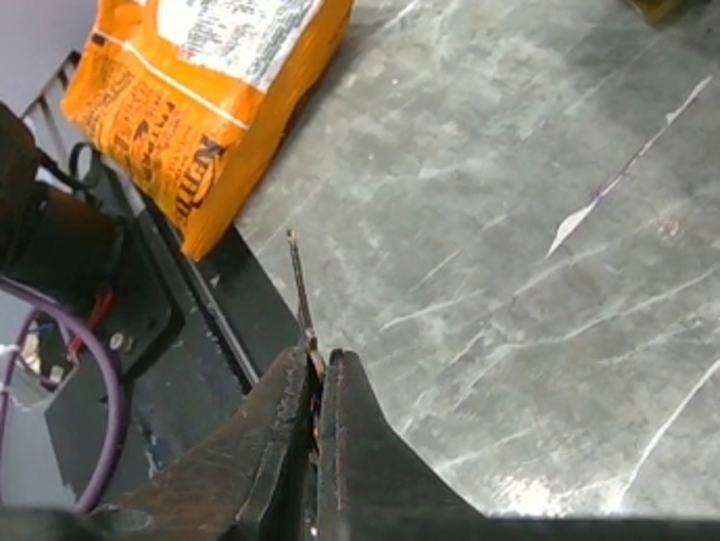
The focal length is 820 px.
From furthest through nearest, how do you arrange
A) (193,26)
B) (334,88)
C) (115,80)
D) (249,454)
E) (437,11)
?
(115,80) > (193,26) > (334,88) > (437,11) > (249,454)

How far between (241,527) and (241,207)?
0.402 meters

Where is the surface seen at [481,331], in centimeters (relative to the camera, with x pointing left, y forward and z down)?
(-4.7, 32.3, 2.4)

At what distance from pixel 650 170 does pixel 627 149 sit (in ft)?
0.048

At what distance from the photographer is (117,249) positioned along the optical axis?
19.74 inches

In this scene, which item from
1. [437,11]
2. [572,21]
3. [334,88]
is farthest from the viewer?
[334,88]

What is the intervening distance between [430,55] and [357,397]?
32.6 centimetres

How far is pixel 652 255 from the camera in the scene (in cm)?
29.0

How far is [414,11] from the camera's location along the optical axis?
0.439 meters

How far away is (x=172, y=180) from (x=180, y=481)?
40.3 cm

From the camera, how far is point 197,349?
0.434 metres

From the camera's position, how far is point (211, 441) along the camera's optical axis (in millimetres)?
99

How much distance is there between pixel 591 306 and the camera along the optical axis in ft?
0.972

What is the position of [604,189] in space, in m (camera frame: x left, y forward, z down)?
(-0.093, 0.314, -0.031)

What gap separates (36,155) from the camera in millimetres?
465

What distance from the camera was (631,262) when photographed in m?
0.294

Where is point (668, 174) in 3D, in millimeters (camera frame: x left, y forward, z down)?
(-112, 299, -35)

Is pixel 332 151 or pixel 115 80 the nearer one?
pixel 332 151

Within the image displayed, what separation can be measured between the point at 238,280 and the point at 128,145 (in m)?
0.136

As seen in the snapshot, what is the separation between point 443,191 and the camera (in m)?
0.369

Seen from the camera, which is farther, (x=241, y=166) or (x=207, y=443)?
(x=241, y=166)

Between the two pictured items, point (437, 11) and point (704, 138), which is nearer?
point (704, 138)

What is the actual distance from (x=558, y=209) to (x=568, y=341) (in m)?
0.056
